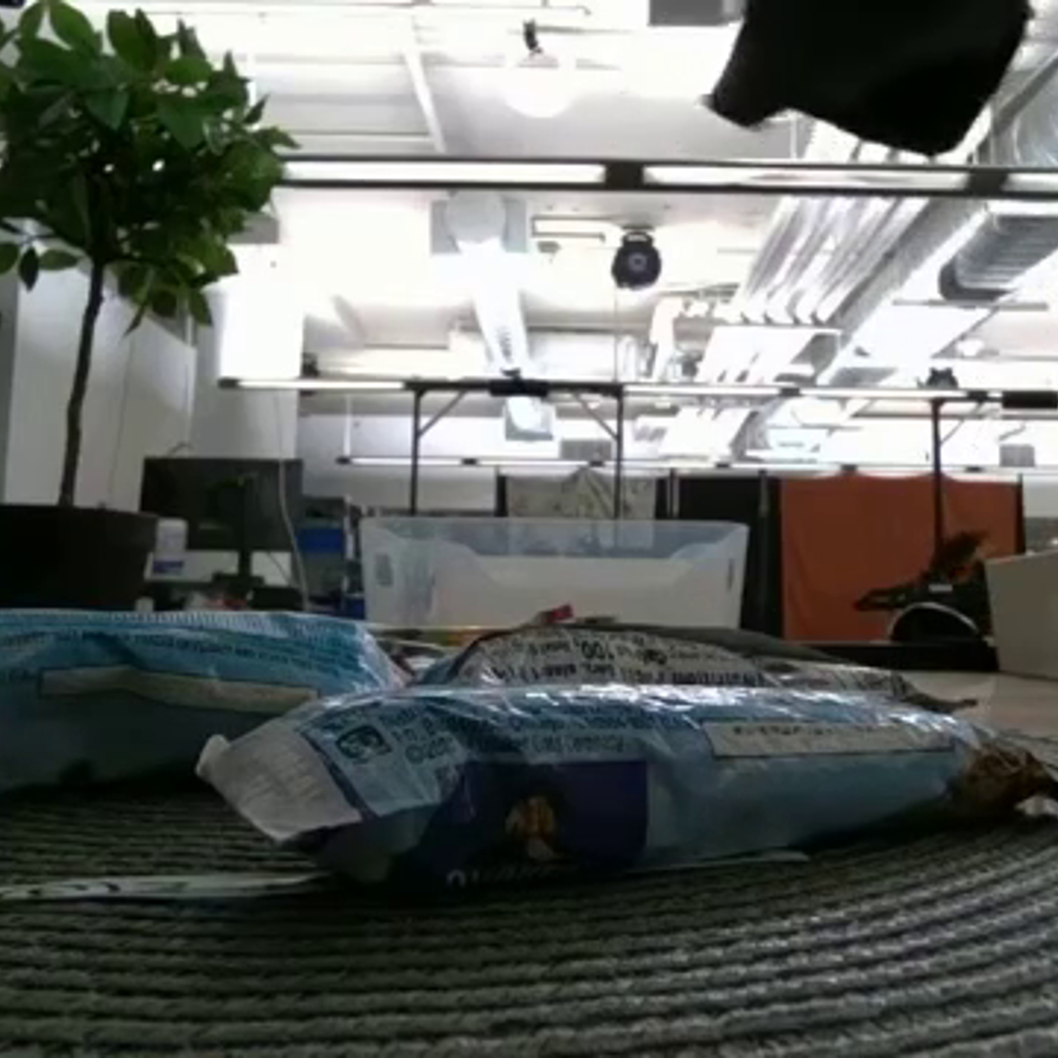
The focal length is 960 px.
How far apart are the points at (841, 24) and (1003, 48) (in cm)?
7.2
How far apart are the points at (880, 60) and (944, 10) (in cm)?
1.4
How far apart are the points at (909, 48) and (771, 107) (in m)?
0.037
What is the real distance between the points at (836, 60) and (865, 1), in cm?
1.7
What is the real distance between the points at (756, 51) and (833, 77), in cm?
1.5
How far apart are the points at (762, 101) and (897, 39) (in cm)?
3.1
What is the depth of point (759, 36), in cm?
16.5
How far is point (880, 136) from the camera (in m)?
0.250
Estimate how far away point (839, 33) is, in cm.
16.6
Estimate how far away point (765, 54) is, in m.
0.164
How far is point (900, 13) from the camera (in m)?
0.170
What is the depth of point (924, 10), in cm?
17.1
